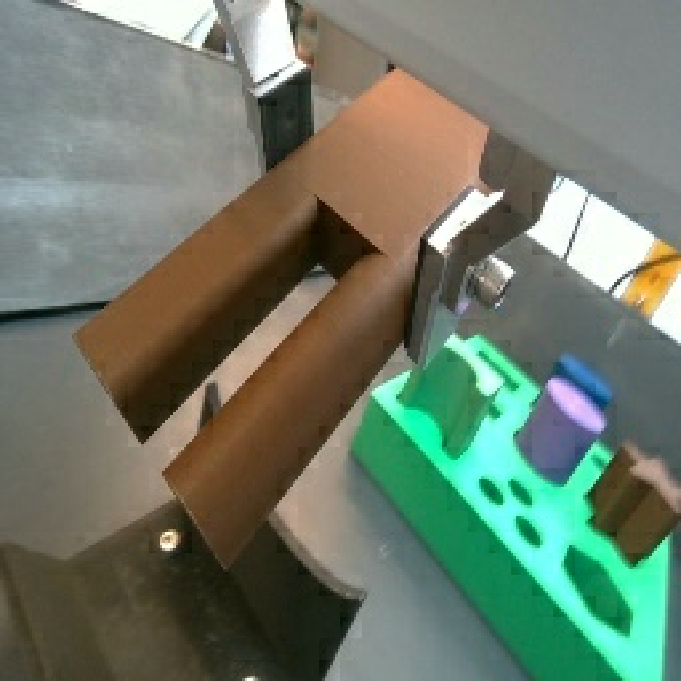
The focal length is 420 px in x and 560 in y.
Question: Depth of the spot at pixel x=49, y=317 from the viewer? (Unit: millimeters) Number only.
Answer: 326

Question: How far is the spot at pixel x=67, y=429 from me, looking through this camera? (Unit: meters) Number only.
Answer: 0.270

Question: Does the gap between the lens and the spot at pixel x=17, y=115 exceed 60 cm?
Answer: no

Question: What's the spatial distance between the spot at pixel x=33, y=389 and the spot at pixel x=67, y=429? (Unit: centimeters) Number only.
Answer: 3.6

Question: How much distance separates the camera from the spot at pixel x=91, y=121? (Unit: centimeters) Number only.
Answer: 36.8

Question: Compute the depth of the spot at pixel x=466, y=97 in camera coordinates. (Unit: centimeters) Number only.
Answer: 7.6

